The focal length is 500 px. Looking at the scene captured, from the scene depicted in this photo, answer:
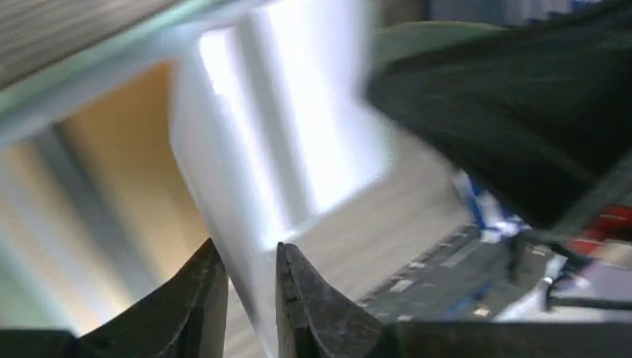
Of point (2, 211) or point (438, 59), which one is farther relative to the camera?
point (438, 59)

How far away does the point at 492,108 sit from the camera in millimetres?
167

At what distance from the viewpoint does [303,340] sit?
7.3 cm

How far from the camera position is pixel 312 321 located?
8.4 cm

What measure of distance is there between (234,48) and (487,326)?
0.452ft

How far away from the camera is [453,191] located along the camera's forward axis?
0.893 feet

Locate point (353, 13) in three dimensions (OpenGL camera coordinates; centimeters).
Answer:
(1.3, 5.8, -18.0)

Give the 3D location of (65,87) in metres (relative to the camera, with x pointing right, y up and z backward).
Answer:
(-0.069, 0.025, -0.131)

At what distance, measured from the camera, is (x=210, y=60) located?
153 millimetres

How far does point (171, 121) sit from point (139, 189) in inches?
0.97

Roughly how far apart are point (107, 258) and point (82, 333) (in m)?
0.029

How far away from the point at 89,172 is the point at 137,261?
3.9cm

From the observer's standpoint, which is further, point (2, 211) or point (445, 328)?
point (2, 211)

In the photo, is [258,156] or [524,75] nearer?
[524,75]

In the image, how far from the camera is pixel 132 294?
0.565ft

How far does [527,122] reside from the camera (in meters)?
0.165

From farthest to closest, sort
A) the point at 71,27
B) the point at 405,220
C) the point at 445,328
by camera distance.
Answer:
the point at 405,220, the point at 71,27, the point at 445,328

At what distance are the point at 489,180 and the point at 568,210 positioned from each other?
0.082 ft

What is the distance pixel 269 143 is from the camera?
0.180 metres

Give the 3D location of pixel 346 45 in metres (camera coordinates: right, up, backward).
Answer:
(0.010, 0.048, -0.183)

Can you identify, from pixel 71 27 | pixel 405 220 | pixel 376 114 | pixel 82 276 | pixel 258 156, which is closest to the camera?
pixel 71 27

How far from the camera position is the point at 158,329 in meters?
0.077

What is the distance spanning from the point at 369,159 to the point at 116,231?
10.8cm
